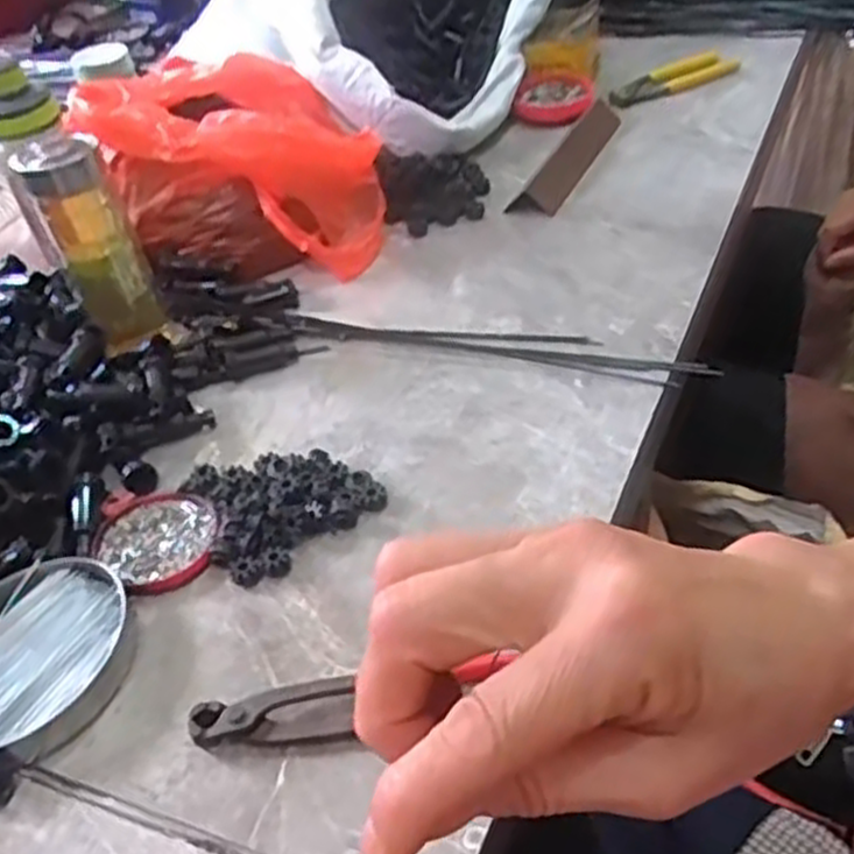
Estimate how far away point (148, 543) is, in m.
0.59
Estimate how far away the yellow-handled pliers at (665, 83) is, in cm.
103.9
